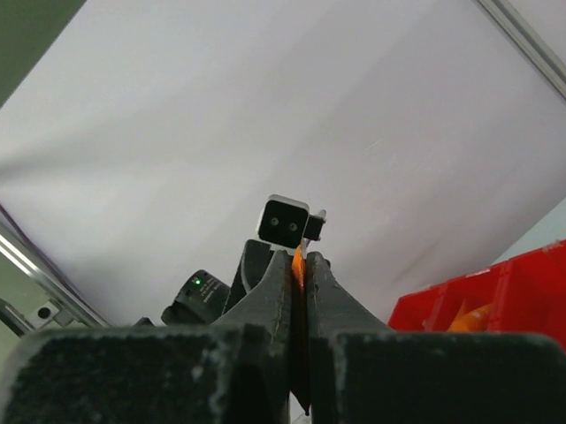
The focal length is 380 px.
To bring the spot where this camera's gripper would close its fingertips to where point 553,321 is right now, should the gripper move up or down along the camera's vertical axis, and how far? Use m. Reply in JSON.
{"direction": "down", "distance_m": 0.135}

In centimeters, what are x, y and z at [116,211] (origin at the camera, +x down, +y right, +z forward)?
(-0.1, -35.3, 82.5)

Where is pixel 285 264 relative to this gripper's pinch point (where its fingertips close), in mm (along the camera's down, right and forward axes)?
(-1, -6, -26)

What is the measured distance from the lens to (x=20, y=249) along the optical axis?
828 mm

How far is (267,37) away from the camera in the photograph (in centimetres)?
74.3

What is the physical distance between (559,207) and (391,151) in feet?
1.104

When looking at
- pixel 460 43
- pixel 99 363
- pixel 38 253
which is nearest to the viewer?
pixel 99 363

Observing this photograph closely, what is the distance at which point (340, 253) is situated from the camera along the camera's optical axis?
80.4 cm

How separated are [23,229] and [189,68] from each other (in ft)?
1.656

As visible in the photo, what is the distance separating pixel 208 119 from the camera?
0.778 meters

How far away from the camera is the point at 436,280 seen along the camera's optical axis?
797 mm

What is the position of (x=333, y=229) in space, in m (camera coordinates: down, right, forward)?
(0.036, 0.108, 0.797)

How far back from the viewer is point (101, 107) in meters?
0.791

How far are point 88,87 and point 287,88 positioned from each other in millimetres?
404

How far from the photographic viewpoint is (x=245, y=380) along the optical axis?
3.5 centimetres

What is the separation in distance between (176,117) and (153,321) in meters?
0.447

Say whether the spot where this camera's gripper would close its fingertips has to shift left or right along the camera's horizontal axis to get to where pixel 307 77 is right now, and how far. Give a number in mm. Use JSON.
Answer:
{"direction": "right", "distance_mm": 42}

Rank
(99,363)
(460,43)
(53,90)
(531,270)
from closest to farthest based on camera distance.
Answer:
(99,363), (531,270), (460,43), (53,90)

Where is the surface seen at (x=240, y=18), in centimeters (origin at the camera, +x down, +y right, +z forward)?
(-37.5, -8.1, 74.1)

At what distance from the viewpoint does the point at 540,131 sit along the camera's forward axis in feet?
2.398

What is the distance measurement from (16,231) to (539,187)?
1.109 m

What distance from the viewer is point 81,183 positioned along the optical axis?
821 millimetres

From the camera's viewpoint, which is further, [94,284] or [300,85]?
[94,284]

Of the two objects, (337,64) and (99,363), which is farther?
(337,64)

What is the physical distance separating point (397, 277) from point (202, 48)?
0.618 meters

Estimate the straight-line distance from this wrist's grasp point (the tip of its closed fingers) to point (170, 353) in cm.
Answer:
11.7
